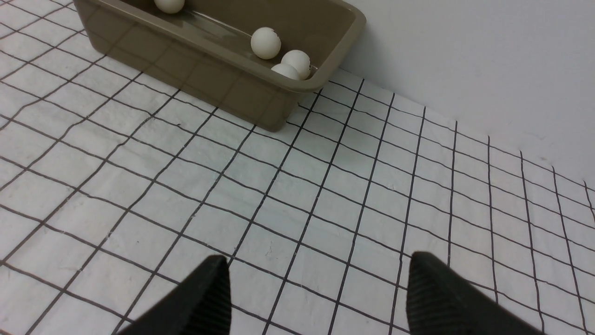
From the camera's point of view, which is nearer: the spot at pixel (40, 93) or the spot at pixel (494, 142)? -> The spot at pixel (40, 93) is closer.
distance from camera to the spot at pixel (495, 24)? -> 51.3cm.
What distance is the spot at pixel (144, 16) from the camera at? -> 40.9cm, roughly.
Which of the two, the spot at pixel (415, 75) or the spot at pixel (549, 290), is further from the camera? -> The spot at pixel (415, 75), I'd say.
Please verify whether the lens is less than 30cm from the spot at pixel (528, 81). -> No.
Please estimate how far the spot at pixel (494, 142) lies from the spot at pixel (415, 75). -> I get 14.5cm.
